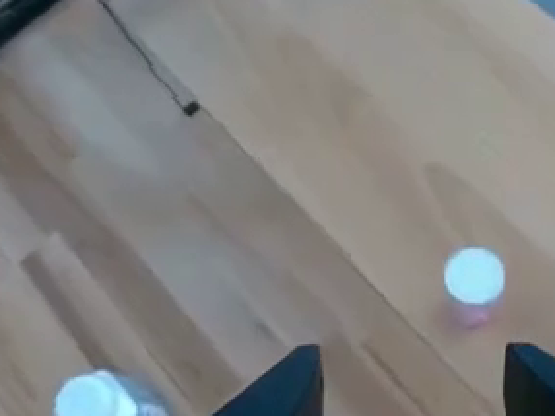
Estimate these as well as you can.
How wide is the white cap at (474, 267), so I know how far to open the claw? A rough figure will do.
approximately 1 inch

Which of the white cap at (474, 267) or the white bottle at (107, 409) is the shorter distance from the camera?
the white cap

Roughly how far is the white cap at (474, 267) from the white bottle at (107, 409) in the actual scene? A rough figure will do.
approximately 11 inches

